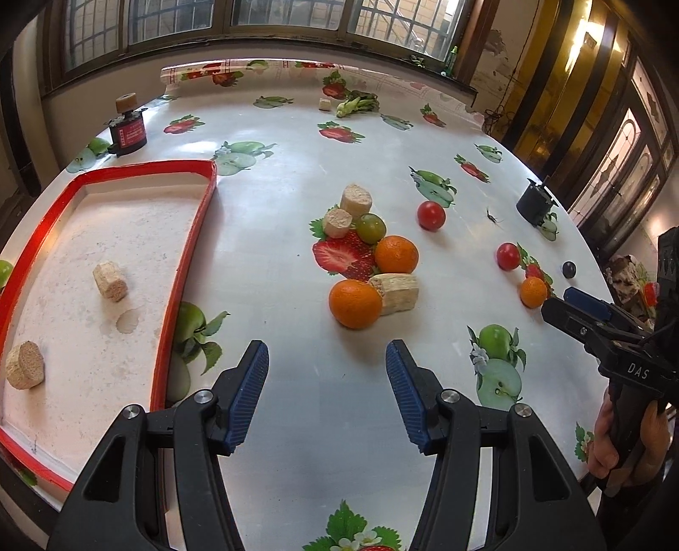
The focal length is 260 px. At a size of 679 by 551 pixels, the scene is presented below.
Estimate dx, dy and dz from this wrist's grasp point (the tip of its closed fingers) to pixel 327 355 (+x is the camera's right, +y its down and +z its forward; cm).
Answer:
(0.1, 1.7, 3.7)

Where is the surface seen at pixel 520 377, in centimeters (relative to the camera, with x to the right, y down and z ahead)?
(17.7, 9.1, 17.7)

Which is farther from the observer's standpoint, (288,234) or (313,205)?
(313,205)

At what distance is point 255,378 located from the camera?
98mm

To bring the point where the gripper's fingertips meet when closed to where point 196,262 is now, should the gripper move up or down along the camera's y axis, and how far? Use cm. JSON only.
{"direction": "up", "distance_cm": 4.8}

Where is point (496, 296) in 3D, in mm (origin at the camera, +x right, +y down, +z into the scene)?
(177, 19, 229)

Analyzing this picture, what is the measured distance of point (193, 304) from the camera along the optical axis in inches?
6.70

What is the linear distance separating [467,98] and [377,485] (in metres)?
1.639

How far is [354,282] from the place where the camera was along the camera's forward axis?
173mm

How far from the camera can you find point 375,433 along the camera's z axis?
0.461 feet

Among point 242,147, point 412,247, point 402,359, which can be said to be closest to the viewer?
point 402,359

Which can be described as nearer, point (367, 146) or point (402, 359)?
point (402, 359)

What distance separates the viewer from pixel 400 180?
1.042 ft

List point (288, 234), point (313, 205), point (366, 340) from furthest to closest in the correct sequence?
point (313, 205) > point (288, 234) > point (366, 340)

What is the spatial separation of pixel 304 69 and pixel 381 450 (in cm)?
68.2

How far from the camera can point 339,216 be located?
8.80 inches

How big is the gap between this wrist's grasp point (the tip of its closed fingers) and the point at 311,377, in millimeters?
39

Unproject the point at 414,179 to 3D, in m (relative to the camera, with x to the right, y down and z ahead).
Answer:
(0.122, -0.137, 0.328)

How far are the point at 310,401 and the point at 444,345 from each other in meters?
0.112

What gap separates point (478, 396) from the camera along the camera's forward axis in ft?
0.536

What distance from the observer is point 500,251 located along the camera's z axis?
0.251 meters

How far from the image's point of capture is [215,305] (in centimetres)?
17.3

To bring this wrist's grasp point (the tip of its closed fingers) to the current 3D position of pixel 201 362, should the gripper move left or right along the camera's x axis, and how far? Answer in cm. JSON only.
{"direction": "left", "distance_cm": 7.9}

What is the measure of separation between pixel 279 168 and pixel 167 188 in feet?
0.430

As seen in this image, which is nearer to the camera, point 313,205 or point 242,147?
point 313,205

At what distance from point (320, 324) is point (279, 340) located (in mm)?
31

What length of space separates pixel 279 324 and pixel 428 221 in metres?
0.183
